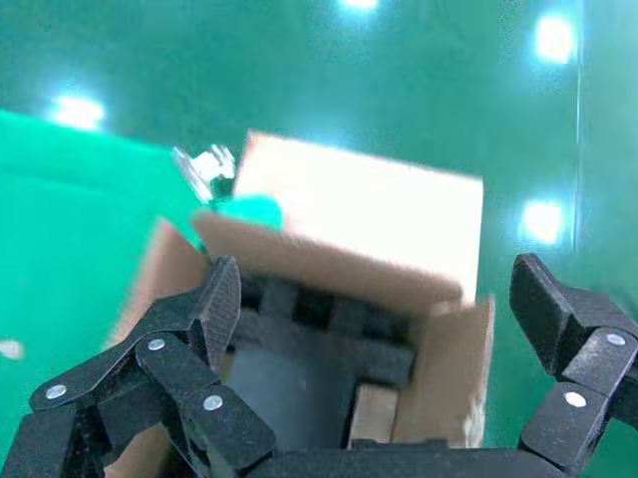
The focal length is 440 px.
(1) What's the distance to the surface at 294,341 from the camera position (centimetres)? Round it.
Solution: about 44 cm
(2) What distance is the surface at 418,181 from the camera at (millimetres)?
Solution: about 516 mm
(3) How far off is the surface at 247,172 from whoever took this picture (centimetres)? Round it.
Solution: about 51 cm
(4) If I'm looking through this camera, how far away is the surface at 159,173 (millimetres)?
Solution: about 523 mm
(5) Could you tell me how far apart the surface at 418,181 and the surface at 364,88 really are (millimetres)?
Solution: about 144 mm
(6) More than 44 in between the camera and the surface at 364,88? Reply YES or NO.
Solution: NO
